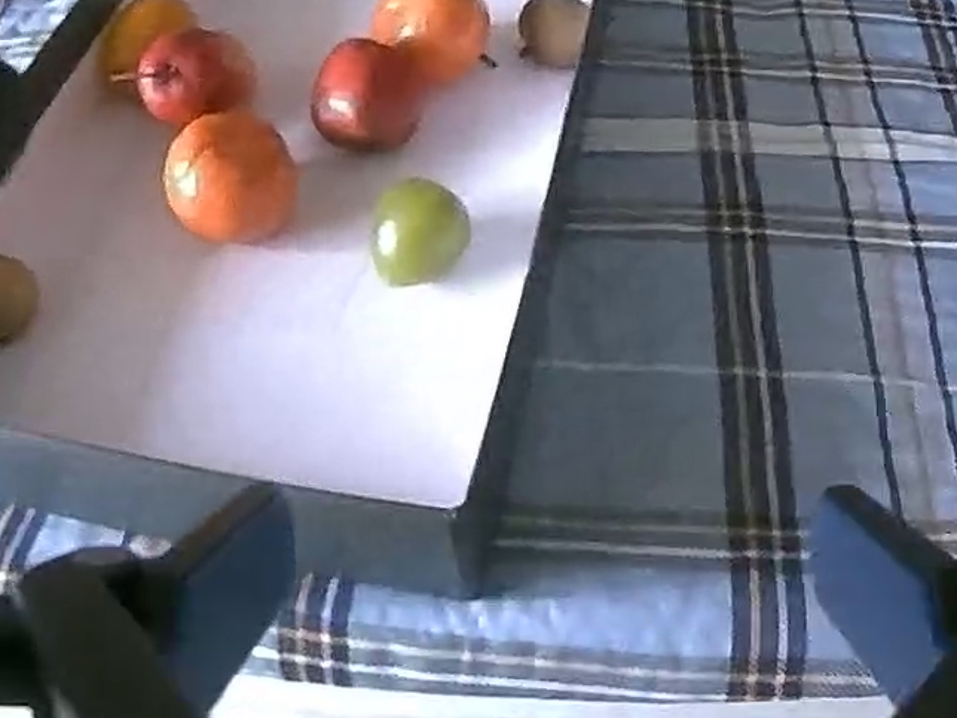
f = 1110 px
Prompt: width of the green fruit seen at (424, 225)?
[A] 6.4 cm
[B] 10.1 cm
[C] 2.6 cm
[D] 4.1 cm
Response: C

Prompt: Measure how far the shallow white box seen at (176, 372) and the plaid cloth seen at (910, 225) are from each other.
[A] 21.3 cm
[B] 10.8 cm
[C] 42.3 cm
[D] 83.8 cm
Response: A

